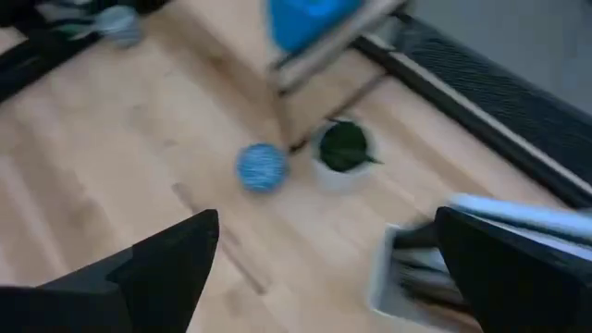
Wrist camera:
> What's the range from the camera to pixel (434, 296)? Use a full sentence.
Along the camera's viewing axis, pixel (434, 296) is 0.249 m out.
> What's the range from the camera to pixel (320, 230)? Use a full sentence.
Along the camera's viewing axis, pixel (320, 230) is 0.389 m out.
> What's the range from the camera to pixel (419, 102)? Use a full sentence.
Along the camera's viewing axis, pixel (419, 102) is 0.450 m out.
